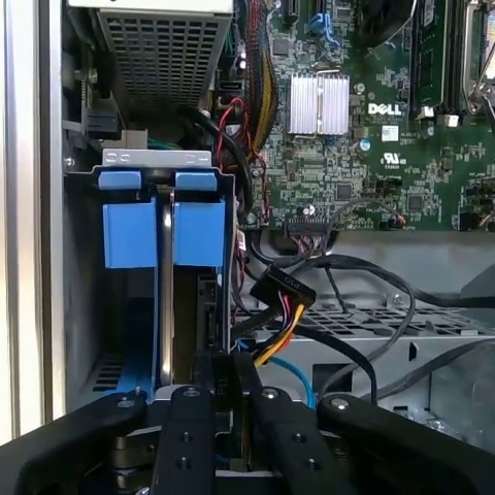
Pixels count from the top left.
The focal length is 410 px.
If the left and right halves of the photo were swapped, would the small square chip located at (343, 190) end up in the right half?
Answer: no
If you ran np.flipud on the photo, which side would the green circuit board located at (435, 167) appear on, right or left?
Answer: right
